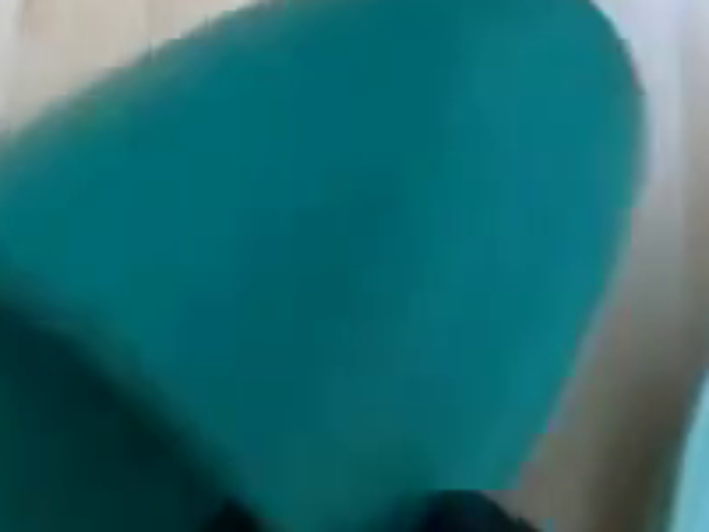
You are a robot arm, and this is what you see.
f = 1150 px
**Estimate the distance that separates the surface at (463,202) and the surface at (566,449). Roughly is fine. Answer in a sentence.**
A straight line from the surface at (463,202) to the surface at (566,449) would be 92 millimetres long.

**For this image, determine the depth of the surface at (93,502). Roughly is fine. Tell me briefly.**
The camera depth at the surface at (93,502) is 125 millimetres.

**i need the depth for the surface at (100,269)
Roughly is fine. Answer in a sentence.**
In camera coordinates, the surface at (100,269) has a depth of 92 millimetres.

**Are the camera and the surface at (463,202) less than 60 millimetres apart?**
no

